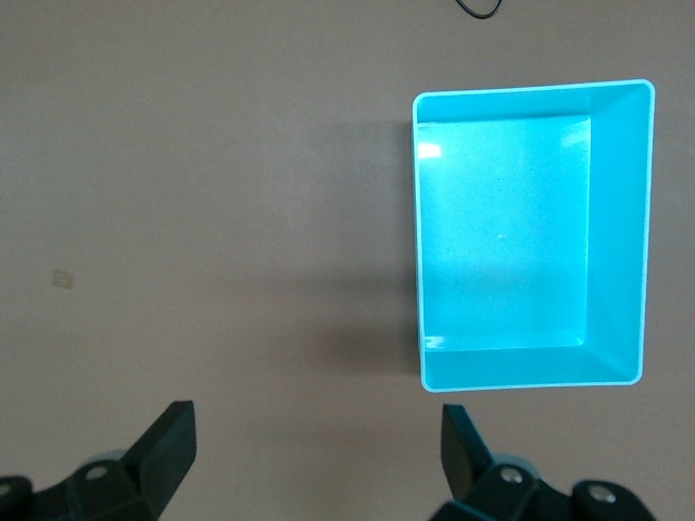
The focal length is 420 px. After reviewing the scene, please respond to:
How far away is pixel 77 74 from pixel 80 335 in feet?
1.138

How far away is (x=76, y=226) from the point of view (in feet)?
1.830

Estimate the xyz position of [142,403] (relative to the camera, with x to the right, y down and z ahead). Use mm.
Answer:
(-291, 198, 586)

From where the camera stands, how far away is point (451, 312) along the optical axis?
0.552 metres

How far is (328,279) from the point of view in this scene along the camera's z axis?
1.817 ft

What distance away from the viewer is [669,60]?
1.651 feet

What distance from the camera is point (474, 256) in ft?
1.776

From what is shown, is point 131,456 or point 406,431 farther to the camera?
point 406,431

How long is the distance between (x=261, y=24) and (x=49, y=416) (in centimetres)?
61.1

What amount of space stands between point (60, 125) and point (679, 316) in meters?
0.843

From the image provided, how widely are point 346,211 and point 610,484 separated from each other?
1.520 ft

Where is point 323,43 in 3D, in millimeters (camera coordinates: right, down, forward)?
(-34, -270, 517)

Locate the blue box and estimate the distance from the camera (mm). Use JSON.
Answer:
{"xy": [619, 217], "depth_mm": 468}

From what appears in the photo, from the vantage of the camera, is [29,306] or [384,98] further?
[29,306]

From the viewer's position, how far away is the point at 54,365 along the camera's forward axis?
0.584m

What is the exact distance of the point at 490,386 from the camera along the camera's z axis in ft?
1.507

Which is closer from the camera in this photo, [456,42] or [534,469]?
[456,42]

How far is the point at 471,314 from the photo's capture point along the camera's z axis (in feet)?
1.809
